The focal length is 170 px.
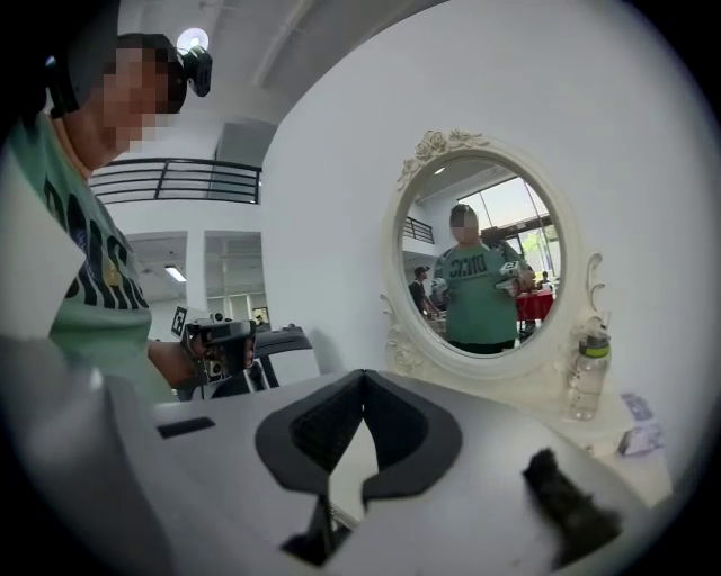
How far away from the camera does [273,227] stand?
64.84 inches

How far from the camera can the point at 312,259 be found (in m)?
0.995

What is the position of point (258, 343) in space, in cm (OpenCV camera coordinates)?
(-45.1, 23.8, 65.1)

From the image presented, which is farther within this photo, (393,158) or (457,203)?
(393,158)

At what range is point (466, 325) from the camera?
43.0 centimetres

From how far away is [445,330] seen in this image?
0.476 metres

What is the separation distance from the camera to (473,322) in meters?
0.416

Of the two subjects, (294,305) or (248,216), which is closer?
(294,305)

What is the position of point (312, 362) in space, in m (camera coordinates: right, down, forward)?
(-0.247, 0.364, 0.778)

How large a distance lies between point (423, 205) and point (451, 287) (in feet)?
0.876

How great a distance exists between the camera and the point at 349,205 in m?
0.707

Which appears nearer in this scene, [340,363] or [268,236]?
[340,363]

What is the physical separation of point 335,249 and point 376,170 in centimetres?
40.0

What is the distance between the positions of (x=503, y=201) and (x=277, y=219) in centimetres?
173.8

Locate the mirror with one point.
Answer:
(484, 264)

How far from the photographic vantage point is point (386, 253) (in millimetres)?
566

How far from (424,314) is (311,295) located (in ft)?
2.429

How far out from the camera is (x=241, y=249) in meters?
2.503
